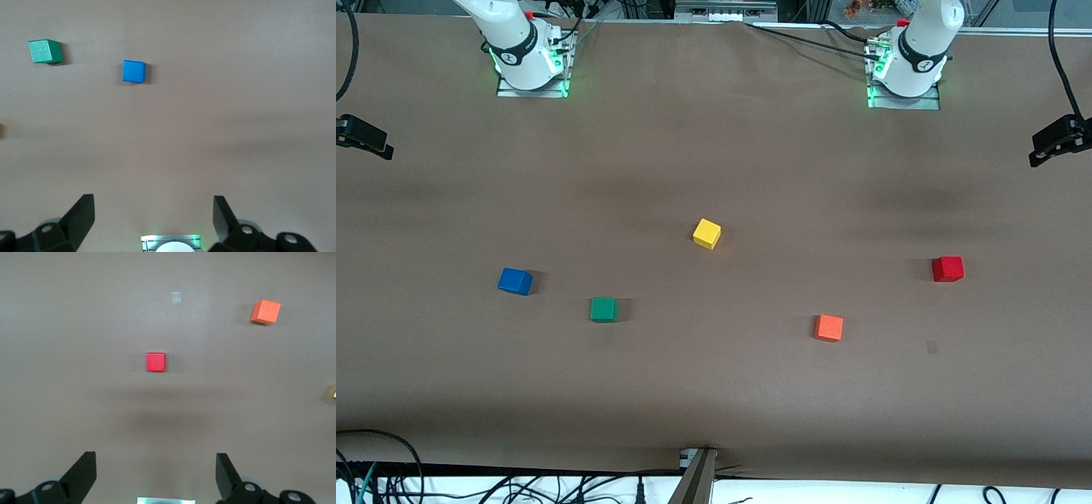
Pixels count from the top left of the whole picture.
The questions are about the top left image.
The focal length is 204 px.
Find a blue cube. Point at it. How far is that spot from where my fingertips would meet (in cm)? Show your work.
Where the fingertips would meet: at (155, 200), depth ≈ 16.4 cm
Blue cube: at (134, 71), depth ≈ 48.7 cm
Forward = object depth - fingertip depth = 48.7 - 16.4 = 32.3 cm
Right of the fingertips ≈ -7.4 cm
Down from the fingertips ≈ -19.3 cm
Straight-line distance = √(forward² + right² + down²) = √(32.3² + (-7.4)² + (-19.3)²) = 38.3 cm
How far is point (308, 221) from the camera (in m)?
0.640
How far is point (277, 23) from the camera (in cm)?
49.7
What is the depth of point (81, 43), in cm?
51.8
